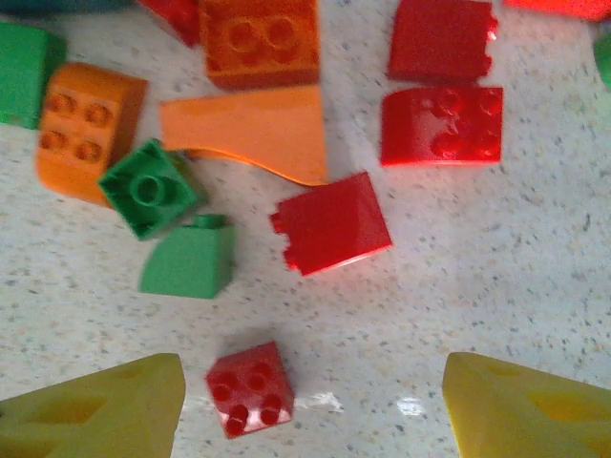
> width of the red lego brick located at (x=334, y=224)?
3.7 centimetres
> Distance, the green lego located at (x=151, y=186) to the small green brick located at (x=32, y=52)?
7.8 centimetres
